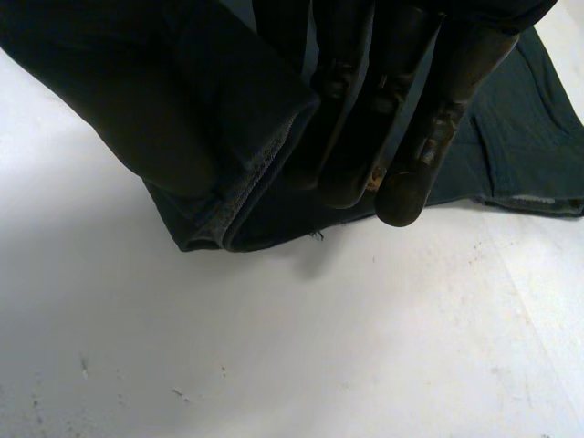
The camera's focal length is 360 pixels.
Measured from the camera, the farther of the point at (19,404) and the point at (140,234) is the point at (140,234).
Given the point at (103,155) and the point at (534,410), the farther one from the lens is the point at (534,410).
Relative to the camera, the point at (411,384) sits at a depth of 0.162 m.
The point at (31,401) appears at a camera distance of 0.102 m.
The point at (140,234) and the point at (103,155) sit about 0.034 m from each other.
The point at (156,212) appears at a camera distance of 0.137 m.
